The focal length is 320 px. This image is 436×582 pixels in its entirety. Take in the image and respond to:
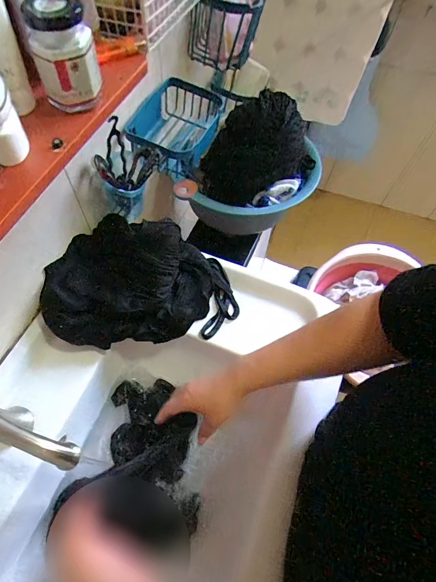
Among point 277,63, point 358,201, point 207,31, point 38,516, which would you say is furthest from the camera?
point 358,201

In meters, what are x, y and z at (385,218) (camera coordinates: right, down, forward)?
(0.864, -0.353, 1.892)

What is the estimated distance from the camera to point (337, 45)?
38.68 inches

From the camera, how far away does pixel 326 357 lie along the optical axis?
0.405 meters

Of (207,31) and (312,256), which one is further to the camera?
(312,256)

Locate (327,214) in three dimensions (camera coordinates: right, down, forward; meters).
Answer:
(0.560, -0.377, 1.851)

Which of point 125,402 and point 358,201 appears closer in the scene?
point 125,402

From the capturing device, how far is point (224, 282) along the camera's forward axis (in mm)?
552

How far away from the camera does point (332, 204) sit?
1.800m

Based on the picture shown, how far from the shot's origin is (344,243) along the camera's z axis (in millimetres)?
2056

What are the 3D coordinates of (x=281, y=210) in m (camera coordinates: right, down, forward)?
(0.116, -0.146, 0.666)

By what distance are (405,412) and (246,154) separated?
579mm

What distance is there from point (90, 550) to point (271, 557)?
0.260 meters

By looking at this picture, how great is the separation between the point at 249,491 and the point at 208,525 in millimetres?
75

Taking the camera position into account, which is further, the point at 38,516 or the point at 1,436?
the point at 38,516

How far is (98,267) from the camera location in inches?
19.70

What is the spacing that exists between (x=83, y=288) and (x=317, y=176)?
0.510m

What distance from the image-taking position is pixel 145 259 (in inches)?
20.52

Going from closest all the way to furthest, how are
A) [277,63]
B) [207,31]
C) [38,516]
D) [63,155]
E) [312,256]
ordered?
[63,155] < [38,516] < [207,31] < [277,63] < [312,256]

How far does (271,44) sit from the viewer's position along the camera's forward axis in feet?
3.429

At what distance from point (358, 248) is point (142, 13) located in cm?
74.1

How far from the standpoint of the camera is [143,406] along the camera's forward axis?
52.0 centimetres

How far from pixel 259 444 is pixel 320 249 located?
1.722 metres
